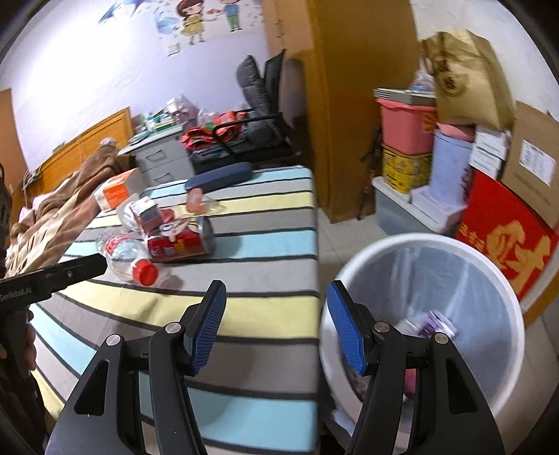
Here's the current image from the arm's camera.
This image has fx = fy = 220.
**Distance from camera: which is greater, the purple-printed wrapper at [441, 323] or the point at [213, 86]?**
The point at [213, 86].

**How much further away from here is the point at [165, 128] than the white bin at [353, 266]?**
797 mm.

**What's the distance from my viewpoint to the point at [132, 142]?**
923 mm.

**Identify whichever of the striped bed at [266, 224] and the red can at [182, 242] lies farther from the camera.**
The striped bed.

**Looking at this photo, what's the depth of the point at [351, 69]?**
597 mm.

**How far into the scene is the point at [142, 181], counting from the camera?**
494 mm.

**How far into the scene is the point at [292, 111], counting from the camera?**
1007 mm.

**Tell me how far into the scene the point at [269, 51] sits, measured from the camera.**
1043 mm.

